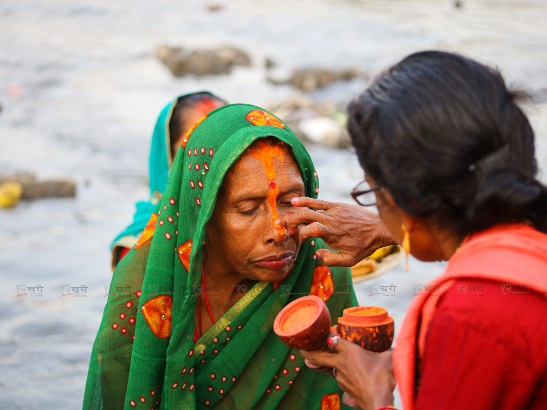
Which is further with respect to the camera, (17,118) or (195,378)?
(17,118)

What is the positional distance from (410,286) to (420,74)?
4415 mm

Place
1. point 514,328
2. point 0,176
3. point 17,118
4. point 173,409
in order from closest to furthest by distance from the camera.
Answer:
1. point 514,328
2. point 173,409
3. point 0,176
4. point 17,118

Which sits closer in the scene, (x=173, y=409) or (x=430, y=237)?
(x=430, y=237)

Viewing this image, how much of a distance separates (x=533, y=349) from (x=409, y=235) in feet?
1.57

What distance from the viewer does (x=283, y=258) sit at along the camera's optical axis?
92.0 inches

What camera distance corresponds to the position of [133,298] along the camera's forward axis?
242cm

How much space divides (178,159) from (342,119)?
8.07 m

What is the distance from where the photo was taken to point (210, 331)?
7.96ft

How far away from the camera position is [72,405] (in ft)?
13.1

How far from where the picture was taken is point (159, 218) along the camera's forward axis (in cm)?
243

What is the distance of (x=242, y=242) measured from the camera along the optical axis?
2328 mm

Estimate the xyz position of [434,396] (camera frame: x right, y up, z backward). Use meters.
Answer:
(0.41, -0.49, -1.34)

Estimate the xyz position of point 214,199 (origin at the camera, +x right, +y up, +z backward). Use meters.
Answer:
(-0.25, 0.02, -2.21)

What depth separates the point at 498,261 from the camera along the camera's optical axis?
1316 mm

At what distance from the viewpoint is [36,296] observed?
5.18 metres

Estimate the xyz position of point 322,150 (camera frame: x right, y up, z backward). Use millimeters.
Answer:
(872, 971, -9392)

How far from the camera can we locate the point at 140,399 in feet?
7.49

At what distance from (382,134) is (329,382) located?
1523 mm

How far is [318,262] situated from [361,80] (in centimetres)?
1179

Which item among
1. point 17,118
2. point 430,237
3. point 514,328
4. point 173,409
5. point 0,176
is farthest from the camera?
point 17,118

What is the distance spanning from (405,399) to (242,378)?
1.17 m
